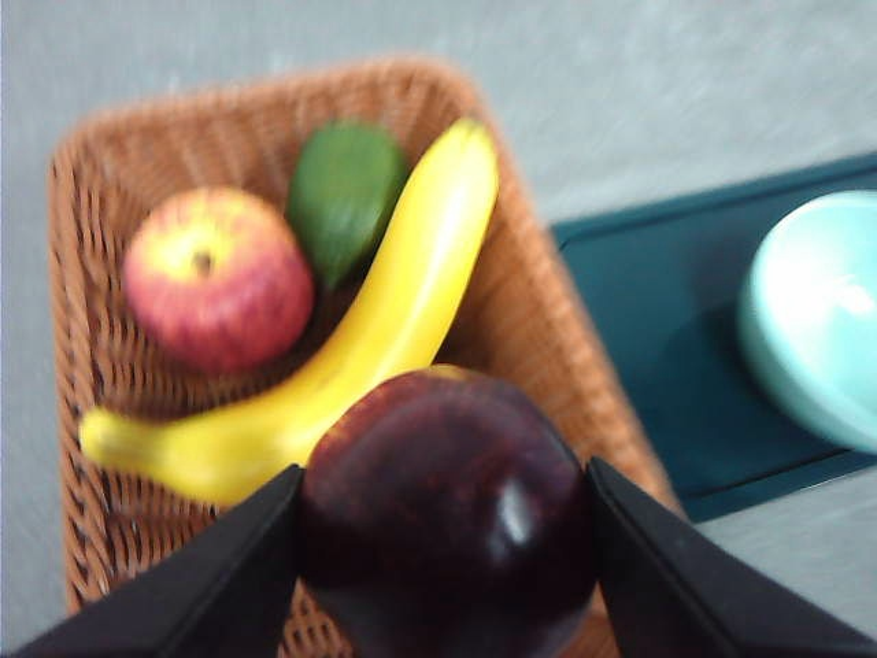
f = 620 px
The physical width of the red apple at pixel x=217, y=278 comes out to 6.8 cm.
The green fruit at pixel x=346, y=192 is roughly 4.8 cm across.
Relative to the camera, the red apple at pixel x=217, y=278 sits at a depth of 24.1 cm.
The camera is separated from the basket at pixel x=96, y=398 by 23.1 cm.
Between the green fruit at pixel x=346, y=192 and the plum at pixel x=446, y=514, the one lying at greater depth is the green fruit.
